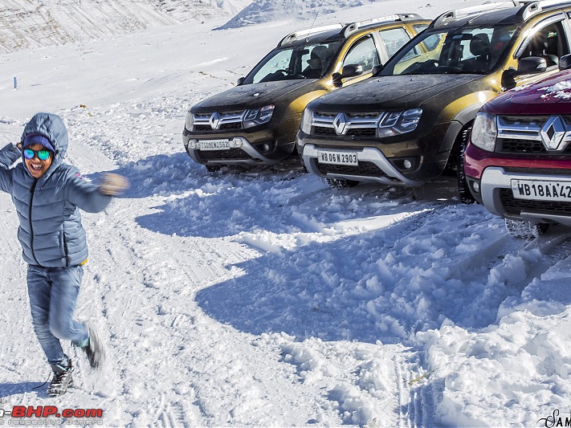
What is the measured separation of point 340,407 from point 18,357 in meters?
2.12

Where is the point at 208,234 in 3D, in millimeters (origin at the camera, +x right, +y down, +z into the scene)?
(-721, 195, 6324)

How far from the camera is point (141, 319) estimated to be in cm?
458

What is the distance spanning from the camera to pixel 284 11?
3622 cm

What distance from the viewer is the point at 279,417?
3.29 meters

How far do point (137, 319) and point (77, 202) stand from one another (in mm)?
1315

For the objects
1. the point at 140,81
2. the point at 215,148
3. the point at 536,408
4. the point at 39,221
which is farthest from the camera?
the point at 140,81

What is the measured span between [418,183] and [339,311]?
2.18 m

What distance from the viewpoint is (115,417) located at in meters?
3.40

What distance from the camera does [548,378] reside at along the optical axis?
3179 millimetres

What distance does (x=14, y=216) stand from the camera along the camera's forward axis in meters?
7.70

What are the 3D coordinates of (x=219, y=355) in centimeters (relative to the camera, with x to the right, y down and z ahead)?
(-39, 83, 396)

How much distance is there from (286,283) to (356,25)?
4.92m

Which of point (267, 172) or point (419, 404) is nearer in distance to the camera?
point (419, 404)

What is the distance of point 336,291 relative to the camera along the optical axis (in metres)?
4.66

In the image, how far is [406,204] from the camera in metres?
6.34

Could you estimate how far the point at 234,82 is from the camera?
18.0 meters

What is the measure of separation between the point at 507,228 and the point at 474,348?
5.66 feet

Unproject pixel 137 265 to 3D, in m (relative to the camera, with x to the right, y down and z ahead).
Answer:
(-1.25, 0.43, 5.70)

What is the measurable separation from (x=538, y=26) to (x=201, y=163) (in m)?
4.21

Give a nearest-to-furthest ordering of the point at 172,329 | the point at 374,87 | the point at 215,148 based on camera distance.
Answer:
the point at 172,329, the point at 374,87, the point at 215,148

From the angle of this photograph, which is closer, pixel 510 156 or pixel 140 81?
pixel 510 156
